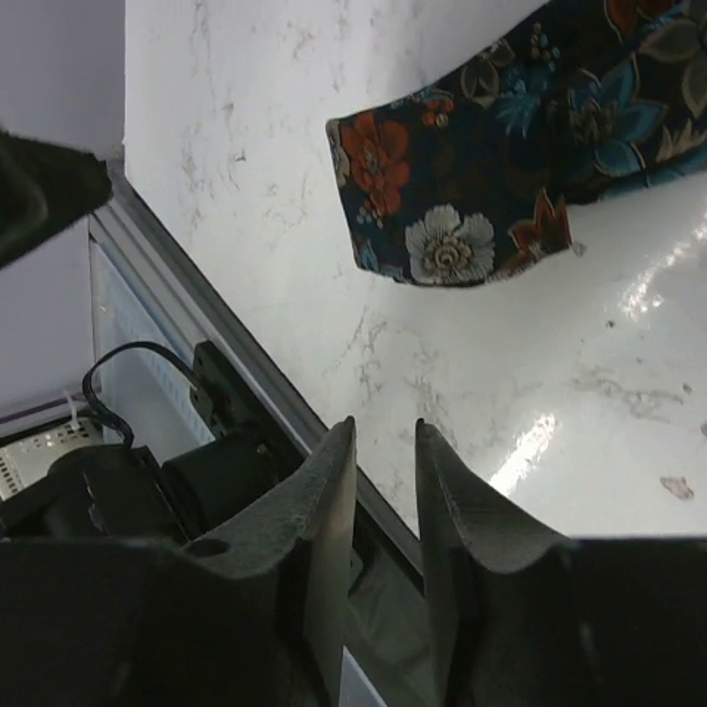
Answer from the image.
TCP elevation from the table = 9 centimeters
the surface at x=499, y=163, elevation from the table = 5 centimeters
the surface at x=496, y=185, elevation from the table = 5 centimeters
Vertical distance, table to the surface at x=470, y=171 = 5 centimeters
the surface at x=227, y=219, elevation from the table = 0 centimeters
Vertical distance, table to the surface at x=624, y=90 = 2 centimeters
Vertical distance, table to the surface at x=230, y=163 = 0 centimeters
